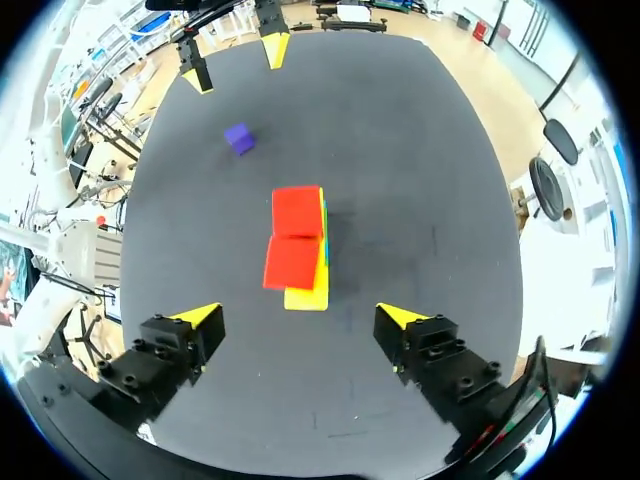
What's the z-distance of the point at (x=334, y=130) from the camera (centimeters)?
27.3 cm
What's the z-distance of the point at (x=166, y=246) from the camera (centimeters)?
26.3 cm
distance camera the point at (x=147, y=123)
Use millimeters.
1411 mm
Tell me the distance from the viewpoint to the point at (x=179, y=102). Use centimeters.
33.7 cm
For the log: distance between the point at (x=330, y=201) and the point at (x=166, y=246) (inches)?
9.5 in
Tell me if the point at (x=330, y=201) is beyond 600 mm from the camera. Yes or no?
no
